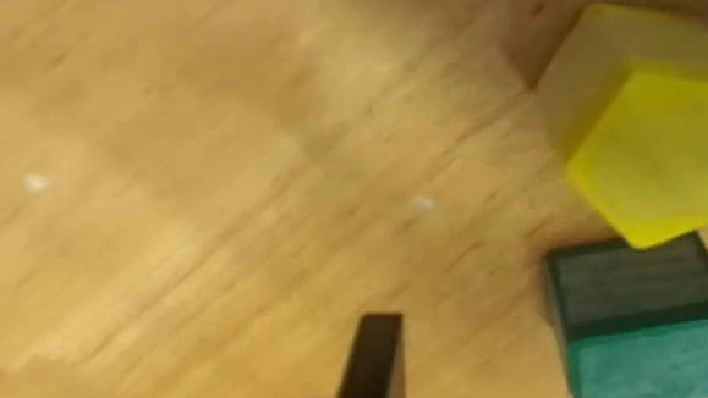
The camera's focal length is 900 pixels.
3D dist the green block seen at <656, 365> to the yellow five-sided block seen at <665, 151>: 0.058 meters
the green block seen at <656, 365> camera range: 0.197 meters
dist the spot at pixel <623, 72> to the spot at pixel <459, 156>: 0.059 meters
